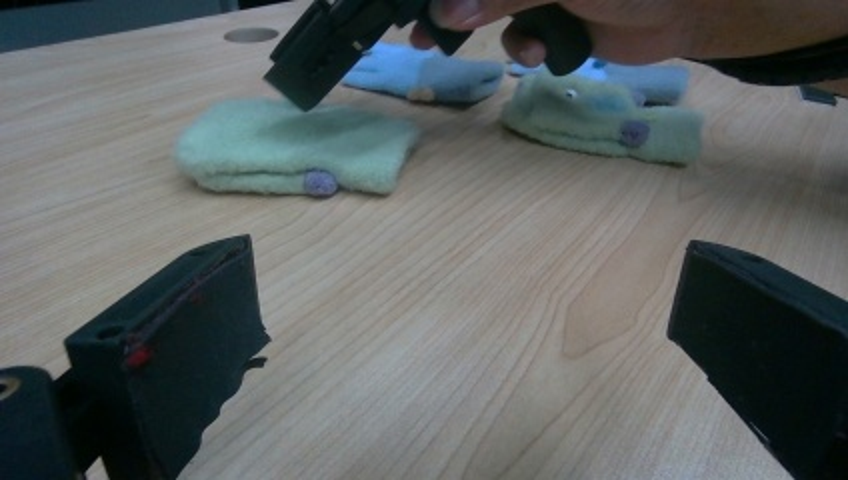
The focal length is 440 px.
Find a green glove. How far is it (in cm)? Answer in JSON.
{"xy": [301, 151], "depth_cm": 21.0}
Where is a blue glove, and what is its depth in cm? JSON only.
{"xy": [431, 79], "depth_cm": 30.2}
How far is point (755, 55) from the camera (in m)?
0.205
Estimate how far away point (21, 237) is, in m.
0.183
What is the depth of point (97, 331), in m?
0.058
